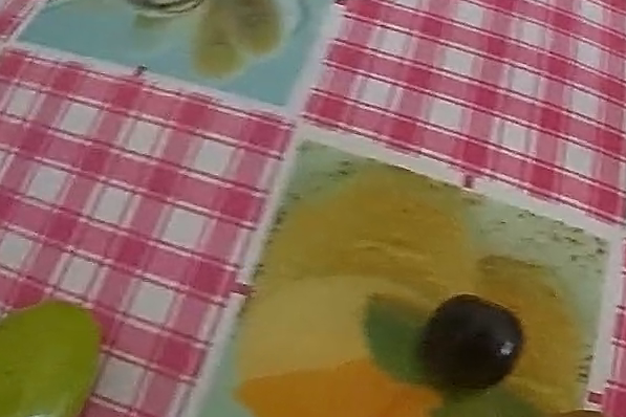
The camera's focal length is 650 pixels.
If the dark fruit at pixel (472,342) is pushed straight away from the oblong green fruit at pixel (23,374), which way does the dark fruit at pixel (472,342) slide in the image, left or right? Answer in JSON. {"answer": "right"}
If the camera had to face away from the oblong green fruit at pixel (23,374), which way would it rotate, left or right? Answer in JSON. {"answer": "right"}
